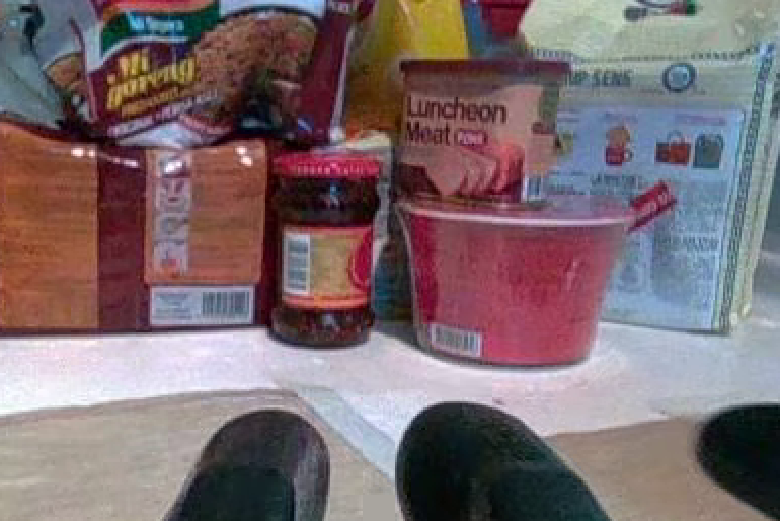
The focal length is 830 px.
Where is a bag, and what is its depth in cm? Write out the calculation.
Pixel: (197, 25)
Endpoints: (43, 13), (353, 13)
Span in the image = 353 - 43 = 310 px
Physical span ≈ 16.6 cm
Distance = focal length × physical span / span in the image = 830 × 16.6 / 310 = 44.4 cm
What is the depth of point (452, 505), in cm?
8.7
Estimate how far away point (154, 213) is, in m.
0.456
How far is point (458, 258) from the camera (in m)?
0.423
